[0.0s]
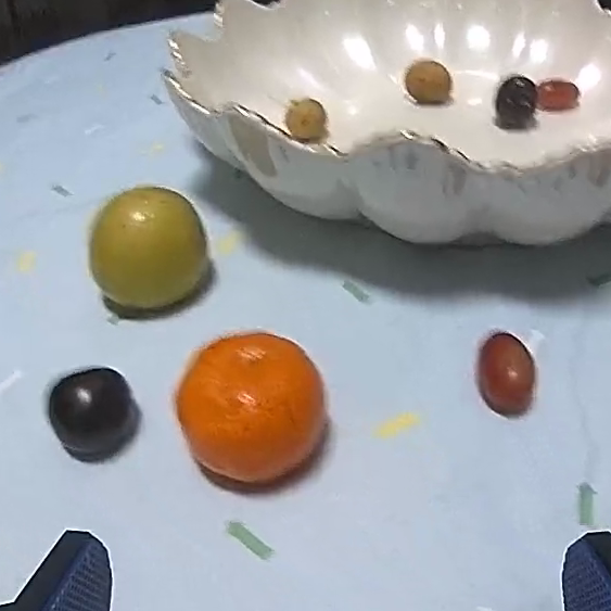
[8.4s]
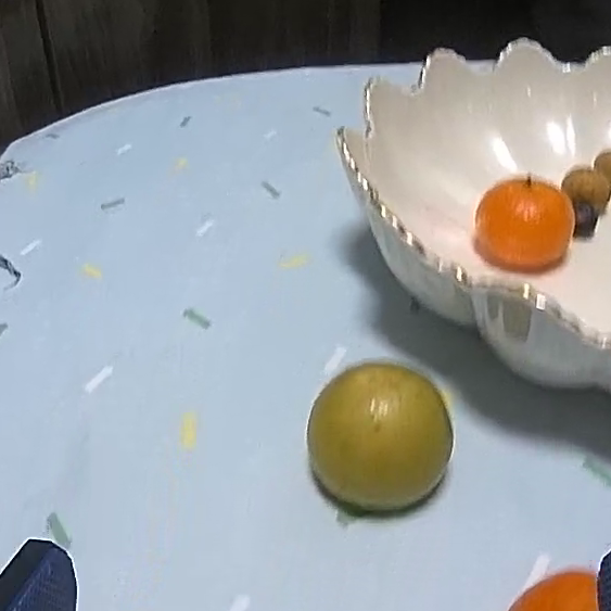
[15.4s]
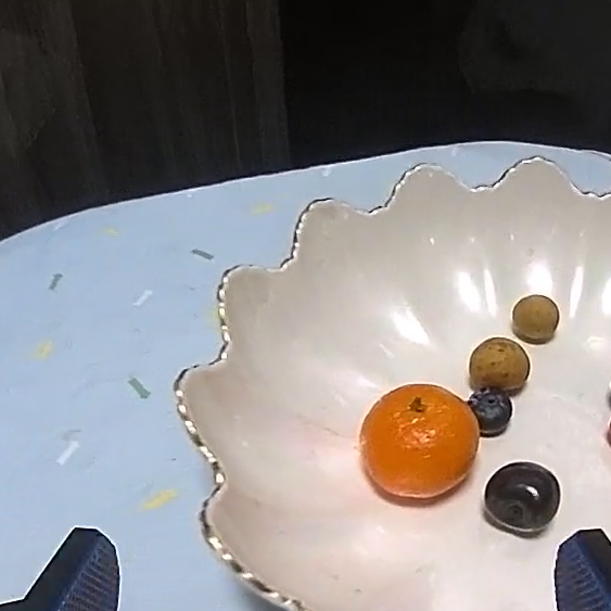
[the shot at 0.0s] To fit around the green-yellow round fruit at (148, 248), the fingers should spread 0.047 m.
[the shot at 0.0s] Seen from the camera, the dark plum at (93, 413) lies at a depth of 0.196 m.
